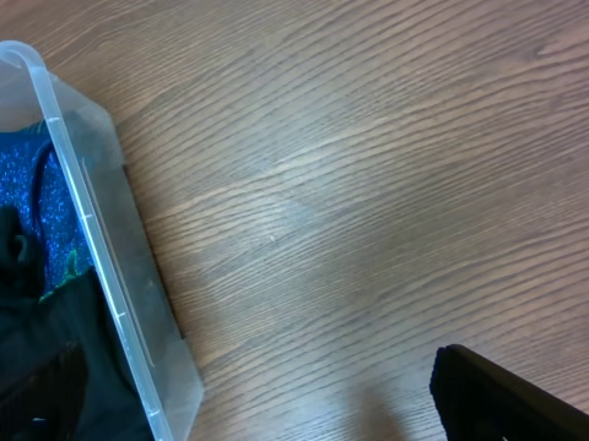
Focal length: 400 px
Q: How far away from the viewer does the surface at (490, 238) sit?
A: 406mm
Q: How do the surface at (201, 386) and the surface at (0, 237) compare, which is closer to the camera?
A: the surface at (0, 237)
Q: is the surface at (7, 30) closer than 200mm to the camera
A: no
